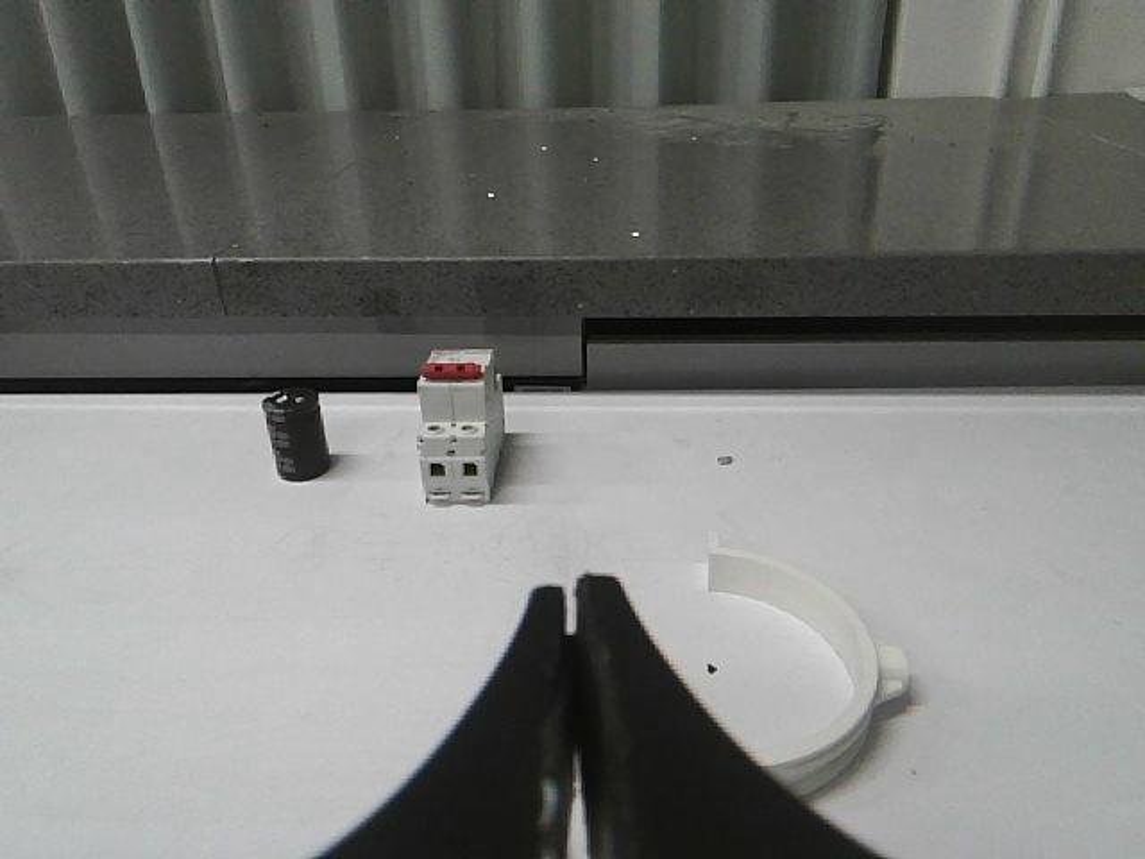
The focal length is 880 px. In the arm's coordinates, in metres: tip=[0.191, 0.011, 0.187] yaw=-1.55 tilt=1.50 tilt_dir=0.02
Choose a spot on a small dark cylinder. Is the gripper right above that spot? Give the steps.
Small dark cylinder: pixel (292, 410)
Going straight down, the gripper lands: below the image
Gap right in the image ≈ -0.160 m
Gap up in the image ≈ 0.344 m
Image right, in the arm's axes = (cos(yaw), sin(yaw)) = (cos(-1.55), sin(-1.55)) = (0.021, -1.000)
Image up, in the arm's axes = (-sin(yaw), cos(yaw)) = (1.000, 0.021)
Move = gap right · image right + gap up · image up = -0.160 · (0.021, -1.000) + 0.344 · (1.000, 0.021) = (0.341, 0.167) m
New position = tip + move = (0.191, 0.011) + (0.341, 0.167) = (0.532, 0.178) m
Distance to move = √(0.341² + 0.167²) = 0.380 m
Lined up (within 0.02 m)? 0.380 ≥ 0.02, so no
